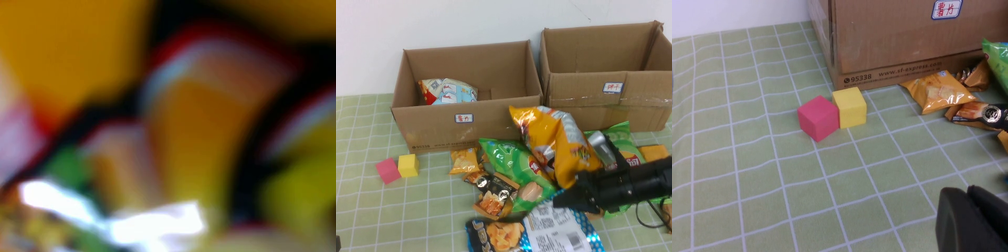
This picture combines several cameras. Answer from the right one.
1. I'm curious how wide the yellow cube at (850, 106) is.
37 mm
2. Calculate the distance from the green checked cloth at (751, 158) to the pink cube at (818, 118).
97 mm
